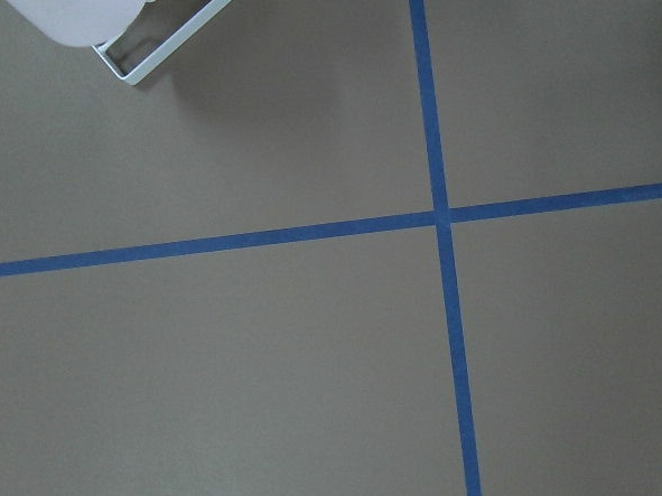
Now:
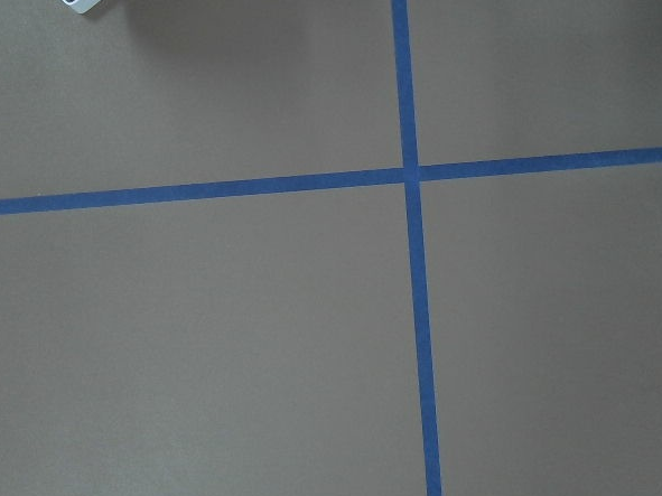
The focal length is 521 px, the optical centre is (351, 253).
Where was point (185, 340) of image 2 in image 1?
[235, 380]
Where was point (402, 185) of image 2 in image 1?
[434, 227]
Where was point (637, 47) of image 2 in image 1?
[661, 83]
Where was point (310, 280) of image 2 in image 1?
[349, 321]
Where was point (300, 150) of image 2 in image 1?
[335, 199]
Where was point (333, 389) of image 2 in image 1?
[374, 424]
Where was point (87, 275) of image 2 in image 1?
[145, 322]
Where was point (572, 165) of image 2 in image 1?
[601, 201]
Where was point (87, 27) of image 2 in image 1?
[139, 97]
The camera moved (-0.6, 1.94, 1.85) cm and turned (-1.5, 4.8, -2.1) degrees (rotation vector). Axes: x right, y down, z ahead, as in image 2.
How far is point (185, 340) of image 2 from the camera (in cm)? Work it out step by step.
In image 1: (235, 380)
Lens distortion: small
Without the rotation = (235, 380) rotated by (1.5, -4.8, 2.1) degrees = (185, 363)
Shift in y = 363 - 340 = 23 px
Pixels from centre = 363 - 253 = 110 px
Depth = (focal length * move down - pixels from centre * move ahead) / shift = (521 * 1.94 - 110 * 1.85) / 23 = (1010.74 - 203.5) / 23 = 807.24 / 23 = 35.1 cm
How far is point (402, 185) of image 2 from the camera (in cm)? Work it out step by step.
In image 1: (434, 227)
Lens distortion: small
Without the rotation = (434, 227) rotated by (1.5, -4.8, 2.1) degrees = (391, 216)
Shift in y = 216 - 185 = 31 px
Pixels from centre = 216 - 253 = -37 px
Depth = (focal length * move down - pixels from centre * move ahead) / shift = (521 * 1.94 - (-37) * 1.85) / 31 = (1010.74 - (-68.45)) / 31 = 1079.19 / 31 = 34.8 cm
